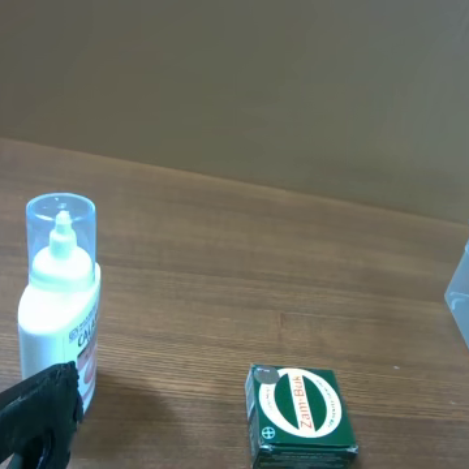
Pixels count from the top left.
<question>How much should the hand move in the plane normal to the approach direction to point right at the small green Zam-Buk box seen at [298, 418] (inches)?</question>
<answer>Right 0.3 inches, down 5.6 inches.</answer>
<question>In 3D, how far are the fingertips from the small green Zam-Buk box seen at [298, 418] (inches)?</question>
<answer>7.2 inches.</answer>
